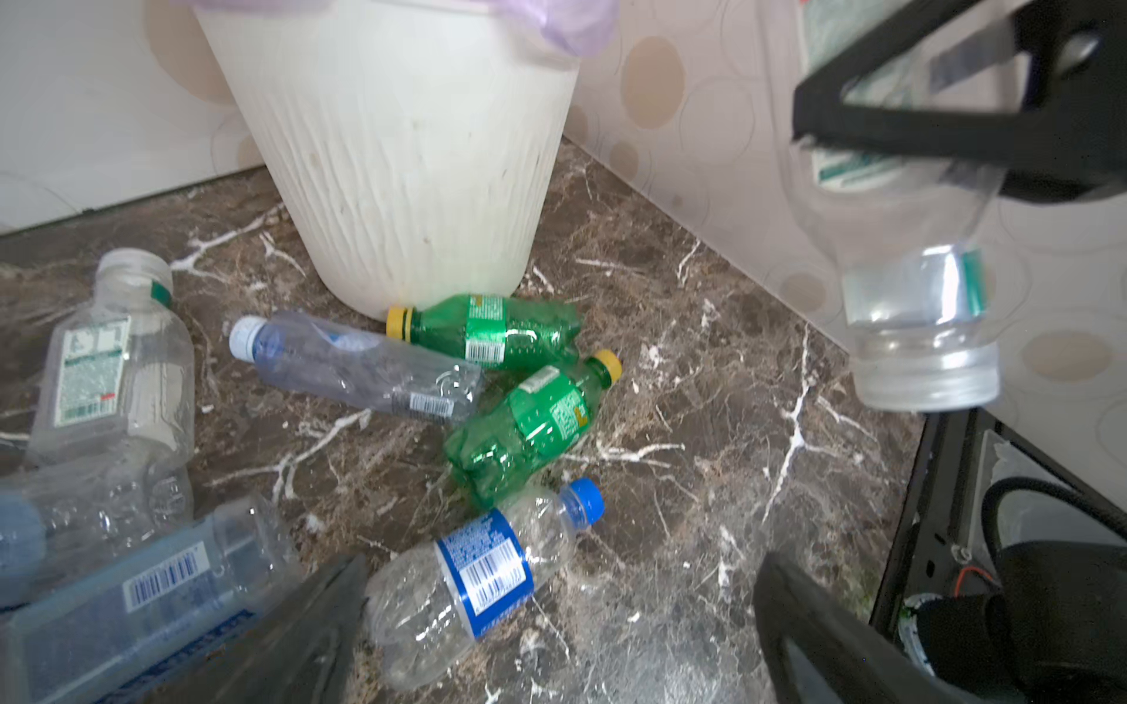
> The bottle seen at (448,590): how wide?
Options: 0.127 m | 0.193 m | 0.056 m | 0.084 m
0.056 m
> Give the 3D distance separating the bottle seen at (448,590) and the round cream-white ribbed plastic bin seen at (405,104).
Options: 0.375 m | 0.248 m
0.248 m
